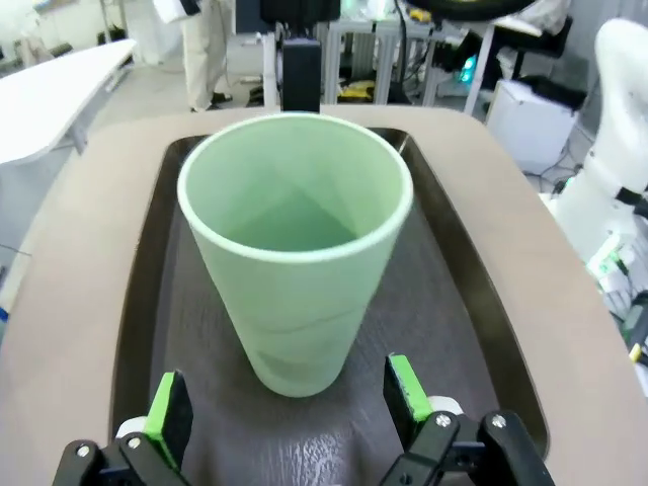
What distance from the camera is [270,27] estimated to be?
10.02 inches

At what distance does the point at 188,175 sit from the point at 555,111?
7.012ft

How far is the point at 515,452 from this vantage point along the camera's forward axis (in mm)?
71

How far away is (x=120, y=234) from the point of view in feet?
1.086

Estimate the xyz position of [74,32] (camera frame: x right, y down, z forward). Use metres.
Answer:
(-2.376, -2.146, 2.592)

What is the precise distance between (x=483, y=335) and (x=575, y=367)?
0.103 m

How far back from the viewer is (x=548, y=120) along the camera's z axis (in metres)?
1.662

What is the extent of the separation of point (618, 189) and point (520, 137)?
1.623m

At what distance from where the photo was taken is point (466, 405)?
0.235 metres

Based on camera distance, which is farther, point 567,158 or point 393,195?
point 567,158

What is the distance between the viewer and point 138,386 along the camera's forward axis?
0.731 ft

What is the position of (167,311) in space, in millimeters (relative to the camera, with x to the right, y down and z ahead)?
(-118, 48, 274)

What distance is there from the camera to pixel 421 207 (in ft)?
1.210

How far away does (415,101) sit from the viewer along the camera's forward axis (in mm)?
2059

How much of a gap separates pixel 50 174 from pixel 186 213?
7.698 ft

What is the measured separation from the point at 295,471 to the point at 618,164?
548 mm

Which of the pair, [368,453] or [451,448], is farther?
[368,453]

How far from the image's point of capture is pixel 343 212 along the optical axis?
19.5cm

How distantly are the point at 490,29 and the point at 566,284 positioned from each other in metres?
1.895

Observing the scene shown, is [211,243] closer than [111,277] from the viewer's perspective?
Yes

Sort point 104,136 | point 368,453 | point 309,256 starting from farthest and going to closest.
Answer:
point 104,136 → point 368,453 → point 309,256

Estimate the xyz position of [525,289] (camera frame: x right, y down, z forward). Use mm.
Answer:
(200, 36, 311)

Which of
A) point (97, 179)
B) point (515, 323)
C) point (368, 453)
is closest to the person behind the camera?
point (368, 453)
